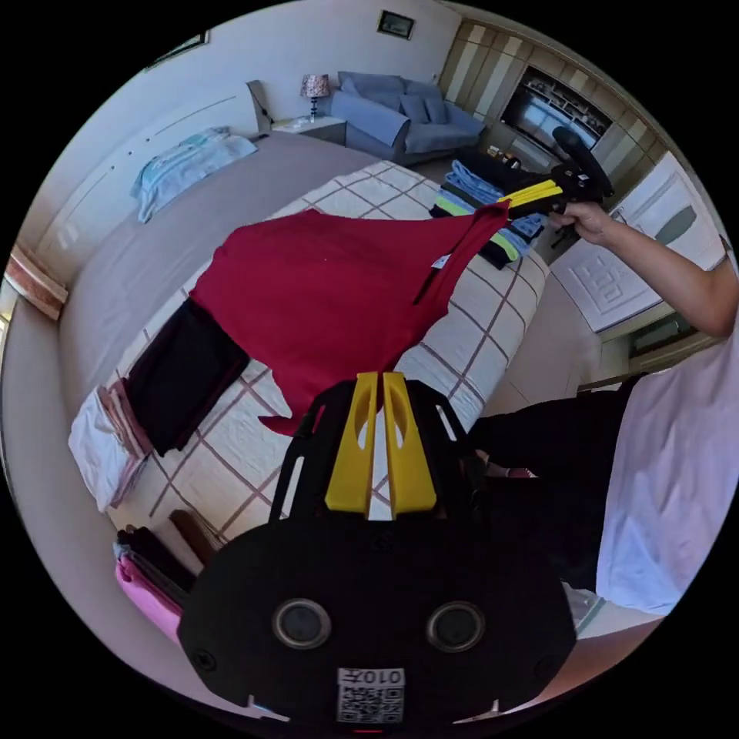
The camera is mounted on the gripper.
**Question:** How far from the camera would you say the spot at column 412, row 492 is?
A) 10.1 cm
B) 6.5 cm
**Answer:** B

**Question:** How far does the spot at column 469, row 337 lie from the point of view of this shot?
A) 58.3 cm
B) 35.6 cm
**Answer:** A

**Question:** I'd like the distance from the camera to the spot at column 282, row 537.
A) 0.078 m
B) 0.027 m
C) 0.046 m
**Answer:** C

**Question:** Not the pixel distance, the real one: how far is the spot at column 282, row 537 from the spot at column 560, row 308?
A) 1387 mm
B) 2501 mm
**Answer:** B

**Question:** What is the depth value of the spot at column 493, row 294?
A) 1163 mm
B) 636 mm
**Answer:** B

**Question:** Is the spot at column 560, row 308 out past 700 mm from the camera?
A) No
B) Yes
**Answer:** B

